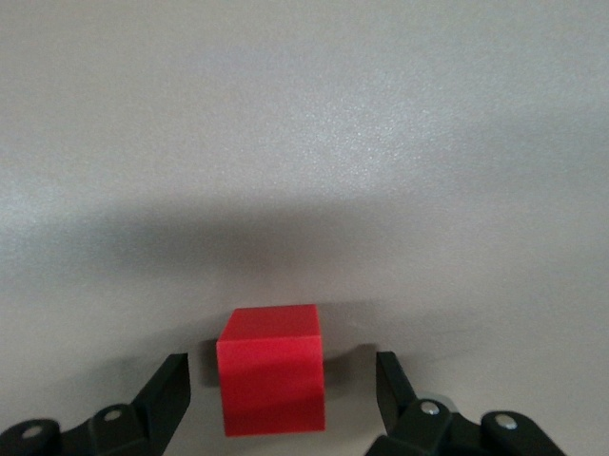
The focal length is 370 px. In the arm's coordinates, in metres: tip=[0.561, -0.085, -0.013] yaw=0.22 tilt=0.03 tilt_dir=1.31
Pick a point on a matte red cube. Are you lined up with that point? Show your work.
Matte red cube: at (272, 370)
Spot straight below the gripper: (282, 363)
Offset right in the image ≈ 0.000 m
Offset up in the image ≈ 0.016 m
Image right, in the arm's axes = (cos(yaw), sin(yaw)) = (cos(0.22), sin(0.22)) = (0.976, 0.218)
Image up, in the arm's axes = (-sin(yaw), cos(yaw)) = (-0.218, 0.976)
Move = offset right × image right + offset up × image up = 0.000 × (0.976, 0.218) + 0.016 × (-0.218, 0.976) = (-0.003, 0.016) m
Goal = tip + move = (0.561, -0.085) + (-0.003, 0.016) = (0.558, -0.069) m
Distance to move = √((-0.003)² + 0.016²) = 0.016 m
Lined up (within 0.02 m)? 0.016 < 0.02, so yes
